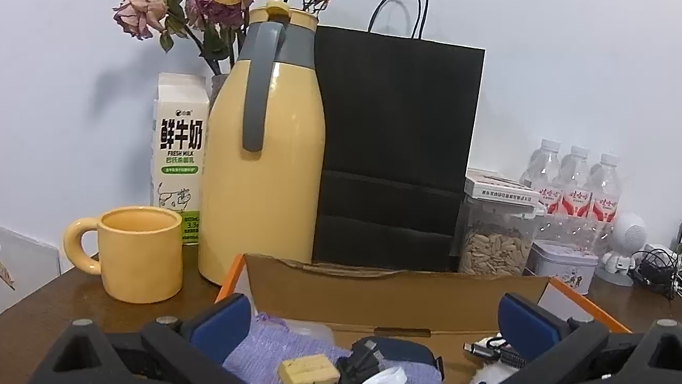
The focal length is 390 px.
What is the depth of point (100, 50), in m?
0.587
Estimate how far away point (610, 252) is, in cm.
63.4
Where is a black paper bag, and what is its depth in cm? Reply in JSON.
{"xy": [396, 159], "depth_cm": 52.4}
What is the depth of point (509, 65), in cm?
60.2
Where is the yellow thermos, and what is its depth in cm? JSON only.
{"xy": [263, 164], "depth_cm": 37.7}
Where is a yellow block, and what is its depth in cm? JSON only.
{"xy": [307, 373], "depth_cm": 20.9}
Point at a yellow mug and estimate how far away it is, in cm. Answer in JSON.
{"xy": [138, 254], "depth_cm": 31.8}
